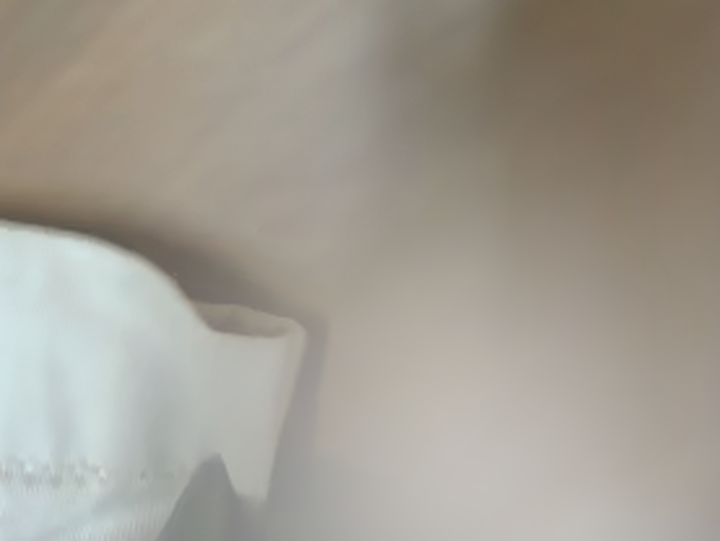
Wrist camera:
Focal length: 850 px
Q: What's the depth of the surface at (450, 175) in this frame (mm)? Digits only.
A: 93
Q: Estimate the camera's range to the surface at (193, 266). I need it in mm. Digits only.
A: 102
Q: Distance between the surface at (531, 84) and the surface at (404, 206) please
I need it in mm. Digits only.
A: 19
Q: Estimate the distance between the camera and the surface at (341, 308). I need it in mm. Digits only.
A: 99
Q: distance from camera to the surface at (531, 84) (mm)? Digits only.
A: 89
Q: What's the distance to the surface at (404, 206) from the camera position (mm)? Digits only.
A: 94
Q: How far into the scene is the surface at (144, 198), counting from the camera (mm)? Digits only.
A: 101
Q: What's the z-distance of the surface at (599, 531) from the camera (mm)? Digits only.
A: 99
